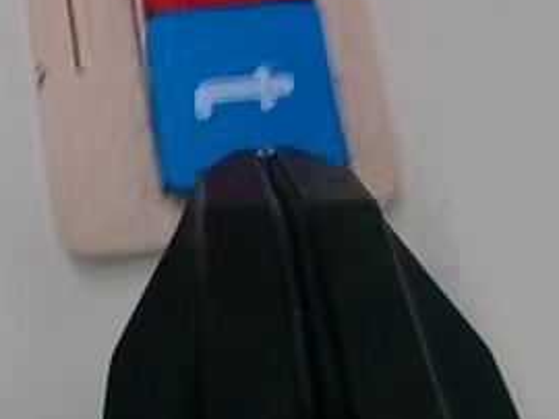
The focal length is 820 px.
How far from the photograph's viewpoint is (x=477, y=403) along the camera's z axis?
0.067m

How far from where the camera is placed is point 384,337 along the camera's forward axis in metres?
0.068

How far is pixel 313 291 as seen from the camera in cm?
7.0

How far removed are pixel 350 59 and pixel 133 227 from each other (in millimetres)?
49

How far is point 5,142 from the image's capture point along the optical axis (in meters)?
0.141

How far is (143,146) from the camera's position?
135mm

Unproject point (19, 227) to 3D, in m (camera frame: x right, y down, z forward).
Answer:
(-0.045, 0.003, 0.139)

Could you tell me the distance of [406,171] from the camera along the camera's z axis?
0.489ft

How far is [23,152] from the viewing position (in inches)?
5.56

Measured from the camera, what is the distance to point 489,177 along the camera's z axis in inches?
5.99

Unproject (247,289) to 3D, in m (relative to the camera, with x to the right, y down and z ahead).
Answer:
(-0.003, 0.007, 0.070)

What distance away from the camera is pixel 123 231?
0.438ft

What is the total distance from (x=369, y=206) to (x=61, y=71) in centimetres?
7.7

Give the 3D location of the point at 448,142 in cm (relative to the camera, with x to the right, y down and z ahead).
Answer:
(3.0, -1.2, 15.1)
